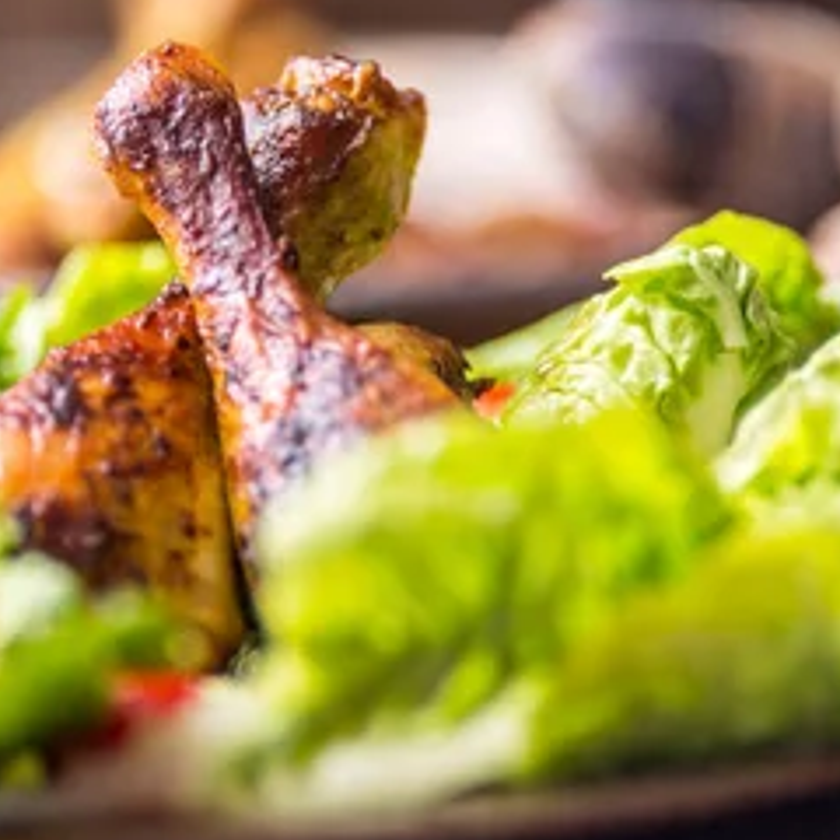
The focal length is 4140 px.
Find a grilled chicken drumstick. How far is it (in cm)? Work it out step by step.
Location: (155, 383)
Edge pixels: (36, 544), (414, 96)
Span in the image = √((414 − 36)² + (544 − 96)²) = 586 px
Physical span ≈ 9.0 cm
Distance = focal length × physical span / span in the image = 4140 × 9.0 / 586 = 63.6 cm
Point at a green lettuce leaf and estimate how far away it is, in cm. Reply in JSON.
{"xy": [680, 670], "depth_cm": 56.8}
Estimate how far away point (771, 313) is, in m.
0.724
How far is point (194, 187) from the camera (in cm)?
66.5
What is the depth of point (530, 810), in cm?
55.5
